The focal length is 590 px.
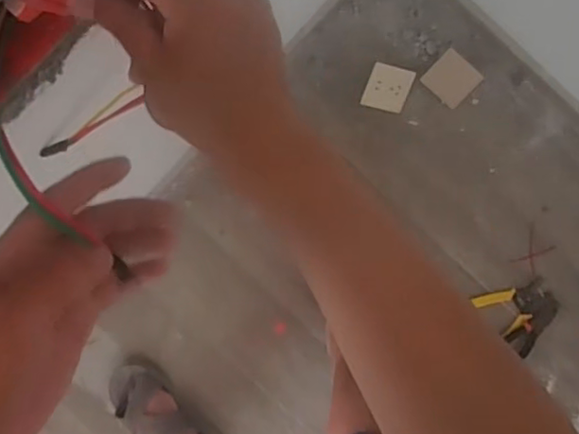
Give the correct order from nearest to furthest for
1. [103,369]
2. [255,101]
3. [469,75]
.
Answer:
1. [255,101]
2. [469,75]
3. [103,369]

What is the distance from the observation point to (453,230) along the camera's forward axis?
1132 millimetres

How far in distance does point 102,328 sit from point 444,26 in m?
0.86

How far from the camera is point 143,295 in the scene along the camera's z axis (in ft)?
3.92

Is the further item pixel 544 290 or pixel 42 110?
pixel 544 290

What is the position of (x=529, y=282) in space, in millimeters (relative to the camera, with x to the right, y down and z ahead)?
(456, 119, 1117)

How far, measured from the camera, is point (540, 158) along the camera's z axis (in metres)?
1.07

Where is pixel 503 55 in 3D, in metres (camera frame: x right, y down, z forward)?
(0.397, -0.297, 1.027)

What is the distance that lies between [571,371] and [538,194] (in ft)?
1.10

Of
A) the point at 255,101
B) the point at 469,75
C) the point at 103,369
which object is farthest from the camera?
the point at 103,369

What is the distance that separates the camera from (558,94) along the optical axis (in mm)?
1014

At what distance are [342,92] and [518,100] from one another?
0.33 m

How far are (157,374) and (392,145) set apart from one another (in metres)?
0.61

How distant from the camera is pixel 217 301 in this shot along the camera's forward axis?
1.21 m

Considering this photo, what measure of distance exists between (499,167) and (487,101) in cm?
13.0

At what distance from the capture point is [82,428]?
50.10 inches

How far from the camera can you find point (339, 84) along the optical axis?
107.0cm

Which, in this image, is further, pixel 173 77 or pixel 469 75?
pixel 469 75

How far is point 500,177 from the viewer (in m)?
1.10

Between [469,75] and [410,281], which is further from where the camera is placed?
[469,75]

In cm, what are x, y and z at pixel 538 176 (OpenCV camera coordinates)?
(47.4, -7.8, 108.4)

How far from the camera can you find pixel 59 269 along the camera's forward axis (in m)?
0.32

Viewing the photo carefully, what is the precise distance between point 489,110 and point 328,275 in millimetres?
867
